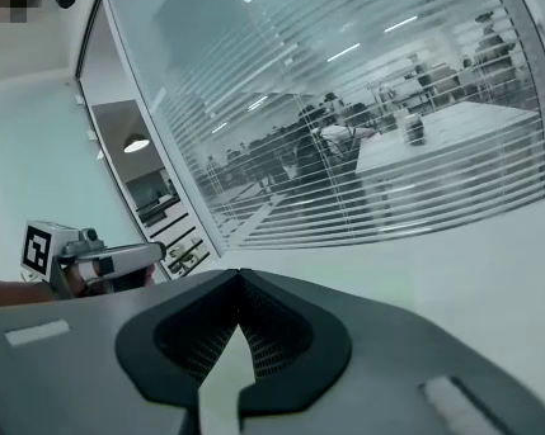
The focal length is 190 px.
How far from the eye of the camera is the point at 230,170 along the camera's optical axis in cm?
54.3

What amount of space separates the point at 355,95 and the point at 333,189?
0.21 metres

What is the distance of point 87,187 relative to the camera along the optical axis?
0.91 meters

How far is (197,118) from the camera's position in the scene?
48.8 cm

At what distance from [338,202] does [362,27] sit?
36.9cm

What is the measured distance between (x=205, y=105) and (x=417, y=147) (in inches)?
20.67

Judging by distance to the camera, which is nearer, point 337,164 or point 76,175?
point 337,164

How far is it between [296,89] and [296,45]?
0.10 metres

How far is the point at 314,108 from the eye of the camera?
14.12 inches

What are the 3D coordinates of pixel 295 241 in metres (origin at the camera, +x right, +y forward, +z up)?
(0.067, 0.569, -0.071)

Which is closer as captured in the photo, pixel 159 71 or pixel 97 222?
pixel 159 71

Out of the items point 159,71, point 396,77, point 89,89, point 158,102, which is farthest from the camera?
point 89,89

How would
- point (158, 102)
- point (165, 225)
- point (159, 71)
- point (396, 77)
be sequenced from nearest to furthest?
1. point (396, 77)
2. point (159, 71)
3. point (158, 102)
4. point (165, 225)

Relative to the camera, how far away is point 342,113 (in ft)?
1.12

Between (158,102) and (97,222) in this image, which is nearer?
(158,102)

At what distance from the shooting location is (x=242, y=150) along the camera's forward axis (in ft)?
1.61

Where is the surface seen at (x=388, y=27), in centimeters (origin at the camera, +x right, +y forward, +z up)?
(22.2, 21.2, 31.3)

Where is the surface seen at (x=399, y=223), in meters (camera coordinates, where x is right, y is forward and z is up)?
(0.280, 0.399, -0.023)

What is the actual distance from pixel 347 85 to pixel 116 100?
173.9 centimetres

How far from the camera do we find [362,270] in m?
0.40

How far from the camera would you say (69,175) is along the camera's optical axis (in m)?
0.81

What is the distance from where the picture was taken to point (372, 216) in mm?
425

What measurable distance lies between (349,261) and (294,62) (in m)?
0.45
